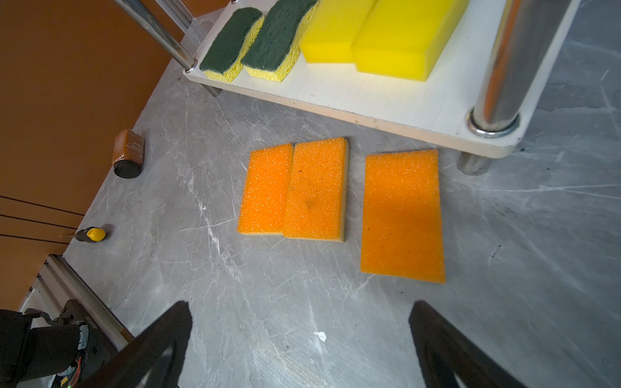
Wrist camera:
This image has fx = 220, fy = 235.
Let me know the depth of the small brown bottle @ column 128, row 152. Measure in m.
about 0.469 metres

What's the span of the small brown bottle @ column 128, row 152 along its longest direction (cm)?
about 11.0 centimetres

